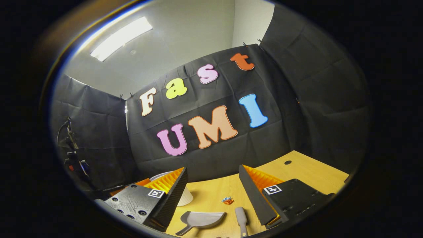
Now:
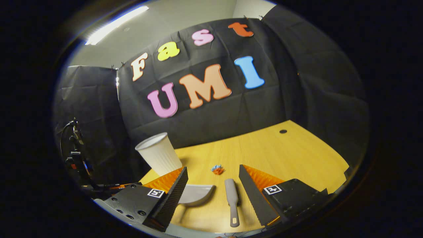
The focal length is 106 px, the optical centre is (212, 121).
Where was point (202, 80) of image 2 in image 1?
[210, 122]
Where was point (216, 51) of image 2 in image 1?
[221, 90]
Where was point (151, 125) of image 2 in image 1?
[161, 161]
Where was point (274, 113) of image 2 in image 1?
[279, 147]
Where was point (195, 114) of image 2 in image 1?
[204, 154]
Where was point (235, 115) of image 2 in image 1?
[242, 153]
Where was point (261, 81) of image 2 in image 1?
[265, 118]
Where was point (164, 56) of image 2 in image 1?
[172, 93]
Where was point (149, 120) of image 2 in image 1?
[159, 156]
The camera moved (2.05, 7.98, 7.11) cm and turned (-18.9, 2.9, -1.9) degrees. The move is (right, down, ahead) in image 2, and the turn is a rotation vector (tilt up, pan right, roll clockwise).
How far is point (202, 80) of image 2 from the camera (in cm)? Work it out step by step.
Match in image 1: (210, 122)
Lens distortion: too large to triangulate
Estimated depth ≈ 80.6 cm
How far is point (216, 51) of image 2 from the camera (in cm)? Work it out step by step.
Match in image 1: (221, 90)
Lens distortion: too large to triangulate
Estimated depth ≈ 72.2 cm
